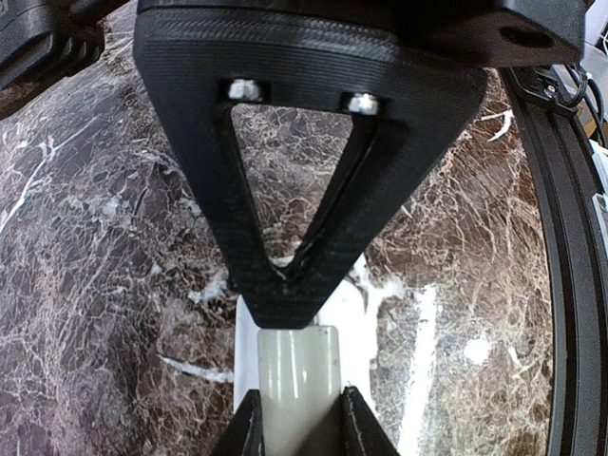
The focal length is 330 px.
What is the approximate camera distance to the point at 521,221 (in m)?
0.16

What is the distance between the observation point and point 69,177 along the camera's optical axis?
0.573ft

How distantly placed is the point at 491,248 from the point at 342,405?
4.59 inches

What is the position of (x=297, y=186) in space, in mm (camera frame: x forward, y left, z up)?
(167, -1, 22)

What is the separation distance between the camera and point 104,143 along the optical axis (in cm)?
18.9

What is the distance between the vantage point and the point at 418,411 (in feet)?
0.36

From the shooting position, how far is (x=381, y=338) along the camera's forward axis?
12.8 cm

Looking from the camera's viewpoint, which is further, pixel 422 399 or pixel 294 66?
pixel 422 399

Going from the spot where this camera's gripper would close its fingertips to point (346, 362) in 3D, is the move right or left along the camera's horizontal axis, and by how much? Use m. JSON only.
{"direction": "right", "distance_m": 0.018}

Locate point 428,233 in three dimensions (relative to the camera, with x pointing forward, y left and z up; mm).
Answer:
(153, -66, -2)

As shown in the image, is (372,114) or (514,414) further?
(514,414)

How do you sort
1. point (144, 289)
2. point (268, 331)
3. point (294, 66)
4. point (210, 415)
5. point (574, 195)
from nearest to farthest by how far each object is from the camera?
1. point (294, 66)
2. point (268, 331)
3. point (210, 415)
4. point (144, 289)
5. point (574, 195)

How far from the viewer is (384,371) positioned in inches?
4.75

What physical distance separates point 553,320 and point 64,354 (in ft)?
0.80

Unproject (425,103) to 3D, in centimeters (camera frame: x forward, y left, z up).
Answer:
(5.0, -2.2, 2.2)

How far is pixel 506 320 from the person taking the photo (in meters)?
0.13

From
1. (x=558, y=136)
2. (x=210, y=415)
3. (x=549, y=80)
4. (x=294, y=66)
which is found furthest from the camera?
(x=549, y=80)

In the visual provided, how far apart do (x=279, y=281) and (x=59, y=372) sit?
0.12 m

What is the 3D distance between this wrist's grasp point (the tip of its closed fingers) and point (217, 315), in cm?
5.7

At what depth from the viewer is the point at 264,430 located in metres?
0.08

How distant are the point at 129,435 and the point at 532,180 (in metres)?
0.26

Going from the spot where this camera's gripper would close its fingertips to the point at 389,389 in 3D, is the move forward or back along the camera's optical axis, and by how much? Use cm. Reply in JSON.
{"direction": "forward", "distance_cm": 2.4}

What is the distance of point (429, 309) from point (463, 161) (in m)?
0.10

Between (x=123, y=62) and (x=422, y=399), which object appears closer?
(x=422, y=399)

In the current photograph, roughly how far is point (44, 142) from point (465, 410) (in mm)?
315

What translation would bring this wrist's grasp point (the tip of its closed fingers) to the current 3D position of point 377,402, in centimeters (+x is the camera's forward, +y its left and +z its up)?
(2.2, -3.0, -1.4)

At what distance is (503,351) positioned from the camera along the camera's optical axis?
0.399 feet
